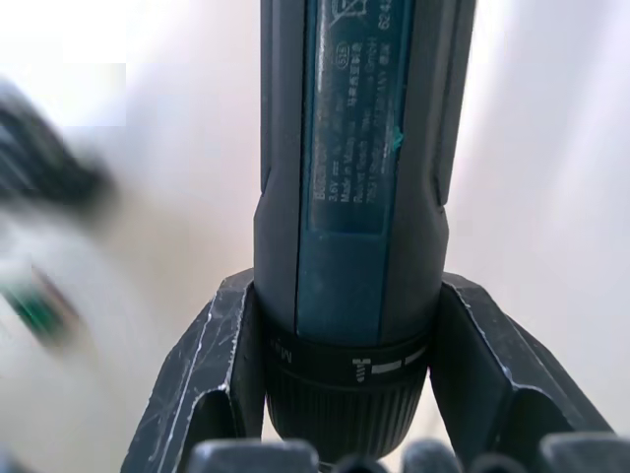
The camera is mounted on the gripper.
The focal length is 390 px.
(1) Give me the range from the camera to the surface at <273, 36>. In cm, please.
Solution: About 6.2 cm from the camera.
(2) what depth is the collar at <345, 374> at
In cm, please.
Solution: I'd estimate 7.0 cm.
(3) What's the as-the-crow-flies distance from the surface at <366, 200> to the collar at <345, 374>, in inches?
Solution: I get 1.3 in.
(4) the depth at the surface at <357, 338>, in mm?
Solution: Approximately 67 mm.
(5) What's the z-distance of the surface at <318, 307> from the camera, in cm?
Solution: Approximately 6.7 cm.
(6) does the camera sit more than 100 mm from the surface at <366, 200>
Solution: No.
